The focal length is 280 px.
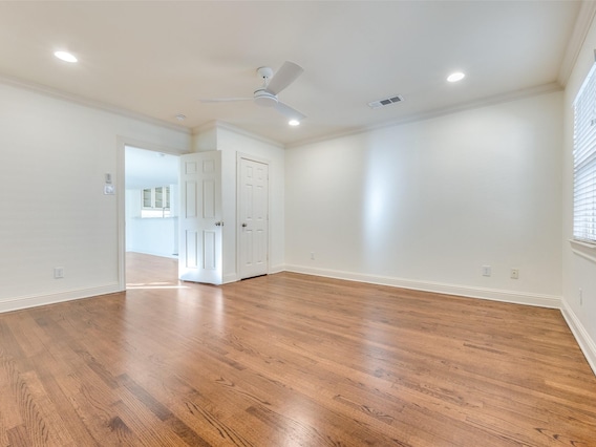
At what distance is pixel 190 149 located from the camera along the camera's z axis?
15.7 feet

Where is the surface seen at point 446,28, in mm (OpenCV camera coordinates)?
(1184, -1550, 2195)

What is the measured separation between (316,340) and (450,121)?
3335 mm

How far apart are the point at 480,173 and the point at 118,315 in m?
4.54

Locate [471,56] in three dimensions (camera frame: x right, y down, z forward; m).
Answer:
(1.61, -1.55, 2.55)

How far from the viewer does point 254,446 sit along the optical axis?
1.23 m

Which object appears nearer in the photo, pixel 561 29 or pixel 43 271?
pixel 561 29

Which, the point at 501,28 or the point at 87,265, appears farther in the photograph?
the point at 87,265

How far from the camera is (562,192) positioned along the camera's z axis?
299 centimetres

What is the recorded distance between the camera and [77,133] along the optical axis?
139 inches

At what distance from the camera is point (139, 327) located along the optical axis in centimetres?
261

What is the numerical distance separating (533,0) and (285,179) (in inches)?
165

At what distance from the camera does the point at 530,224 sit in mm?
3198

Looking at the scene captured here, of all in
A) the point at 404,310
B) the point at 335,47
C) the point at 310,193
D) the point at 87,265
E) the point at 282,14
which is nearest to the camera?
the point at 282,14

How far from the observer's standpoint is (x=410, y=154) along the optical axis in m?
4.02

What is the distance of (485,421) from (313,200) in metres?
4.09

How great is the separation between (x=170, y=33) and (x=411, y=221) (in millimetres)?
3556

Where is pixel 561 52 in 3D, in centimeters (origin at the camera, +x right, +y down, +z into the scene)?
(241, -155, 249)

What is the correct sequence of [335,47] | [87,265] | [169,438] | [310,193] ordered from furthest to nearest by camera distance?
[310,193], [87,265], [335,47], [169,438]

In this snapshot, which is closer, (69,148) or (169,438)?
(169,438)

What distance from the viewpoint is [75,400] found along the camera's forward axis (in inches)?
61.2

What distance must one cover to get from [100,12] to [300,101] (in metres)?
2.10

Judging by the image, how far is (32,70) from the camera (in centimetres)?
292
